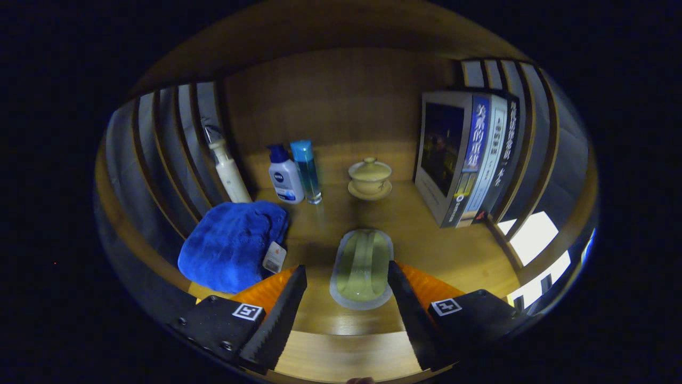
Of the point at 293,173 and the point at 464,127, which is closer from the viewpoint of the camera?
the point at 464,127

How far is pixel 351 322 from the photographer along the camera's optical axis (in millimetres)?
153

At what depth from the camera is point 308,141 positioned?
0.930 ft

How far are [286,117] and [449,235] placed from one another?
1.321 ft

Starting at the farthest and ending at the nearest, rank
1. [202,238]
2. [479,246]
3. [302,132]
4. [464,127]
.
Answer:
[302,132] → [479,246] → [202,238] → [464,127]

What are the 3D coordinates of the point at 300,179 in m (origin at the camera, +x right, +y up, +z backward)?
(-0.087, 0.043, -0.326)

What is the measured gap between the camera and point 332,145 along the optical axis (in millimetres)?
355

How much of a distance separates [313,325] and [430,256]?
0.631ft

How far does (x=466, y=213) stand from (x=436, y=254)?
0.311 feet

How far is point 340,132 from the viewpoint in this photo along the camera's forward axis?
0.336m

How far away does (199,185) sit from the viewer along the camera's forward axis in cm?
23.6

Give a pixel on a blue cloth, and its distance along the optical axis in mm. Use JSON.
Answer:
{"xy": [234, 245], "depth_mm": 186}

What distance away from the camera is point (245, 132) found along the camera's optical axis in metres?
0.325

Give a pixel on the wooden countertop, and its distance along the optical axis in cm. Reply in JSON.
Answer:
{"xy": [458, 250], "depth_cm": 21.9}

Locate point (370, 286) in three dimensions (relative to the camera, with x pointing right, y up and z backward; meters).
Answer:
(0.026, -0.104, -0.160)

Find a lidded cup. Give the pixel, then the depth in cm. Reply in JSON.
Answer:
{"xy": [370, 178], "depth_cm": 30.5}

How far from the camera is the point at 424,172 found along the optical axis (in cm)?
32.5

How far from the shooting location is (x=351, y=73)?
25.0 cm

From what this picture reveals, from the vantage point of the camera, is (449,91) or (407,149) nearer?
(449,91)

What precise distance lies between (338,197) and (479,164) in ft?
0.911
